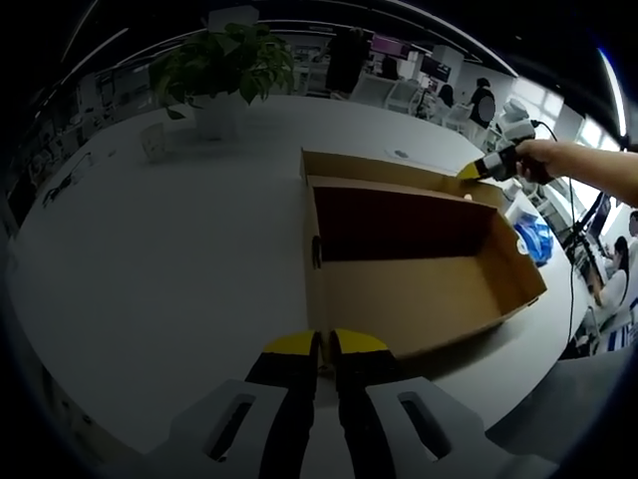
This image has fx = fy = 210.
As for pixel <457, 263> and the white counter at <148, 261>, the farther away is pixel <457, 263>.
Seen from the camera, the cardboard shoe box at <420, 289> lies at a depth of 22.3 centimetres.
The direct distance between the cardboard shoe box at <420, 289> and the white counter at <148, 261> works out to 34.5 centimetres.
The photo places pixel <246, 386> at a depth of 5.9 centimetres.
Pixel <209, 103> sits 34.3 centimetres from the camera.
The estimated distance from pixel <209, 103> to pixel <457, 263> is 56.9 centimetres.
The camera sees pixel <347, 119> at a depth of 64.8 centimetres.
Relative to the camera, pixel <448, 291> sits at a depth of 22.6 centimetres.
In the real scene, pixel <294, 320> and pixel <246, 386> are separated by 14.1 centimetres, point to point.
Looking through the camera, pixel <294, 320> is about 19.7 centimetres away.
